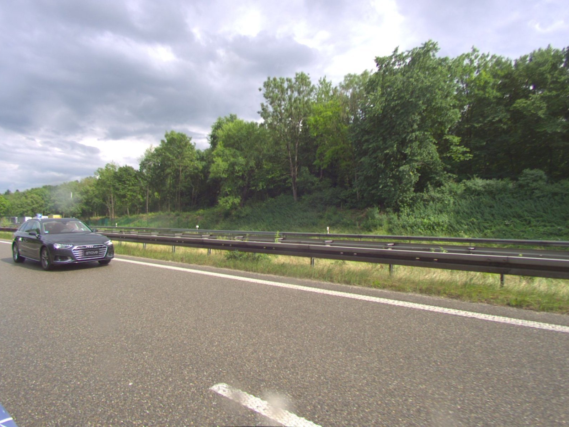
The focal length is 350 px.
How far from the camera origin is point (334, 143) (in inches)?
1629

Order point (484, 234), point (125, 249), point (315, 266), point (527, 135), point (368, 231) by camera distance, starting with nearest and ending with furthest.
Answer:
1. point (315, 266)
2. point (125, 249)
3. point (484, 234)
4. point (368, 231)
5. point (527, 135)

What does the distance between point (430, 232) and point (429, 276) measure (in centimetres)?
2452

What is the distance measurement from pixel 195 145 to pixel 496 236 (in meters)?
51.6

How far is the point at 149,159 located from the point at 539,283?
77.2m

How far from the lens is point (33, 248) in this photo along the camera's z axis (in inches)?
393

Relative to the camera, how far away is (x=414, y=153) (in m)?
35.6

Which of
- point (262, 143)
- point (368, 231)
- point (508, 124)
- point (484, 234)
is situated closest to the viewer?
point (484, 234)

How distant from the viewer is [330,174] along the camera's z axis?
4854cm

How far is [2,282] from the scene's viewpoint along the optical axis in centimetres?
786

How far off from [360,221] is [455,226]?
8.81 metres

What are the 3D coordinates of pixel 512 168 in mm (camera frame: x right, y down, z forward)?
(24469, -4671, 40236)

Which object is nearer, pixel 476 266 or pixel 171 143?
pixel 476 266

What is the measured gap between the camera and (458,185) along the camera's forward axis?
3364 centimetres

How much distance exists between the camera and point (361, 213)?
37.3 metres

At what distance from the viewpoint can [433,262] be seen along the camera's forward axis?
6.96 metres

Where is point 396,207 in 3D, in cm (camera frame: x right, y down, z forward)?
(1088, -54, 3552)

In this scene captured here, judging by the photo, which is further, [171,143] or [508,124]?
[171,143]

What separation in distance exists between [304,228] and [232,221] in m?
12.0

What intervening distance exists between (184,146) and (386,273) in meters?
61.5

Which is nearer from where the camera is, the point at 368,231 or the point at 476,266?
the point at 476,266

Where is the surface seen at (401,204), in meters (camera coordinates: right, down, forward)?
(11.21, -0.88, 35.08)

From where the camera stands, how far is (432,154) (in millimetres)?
33272
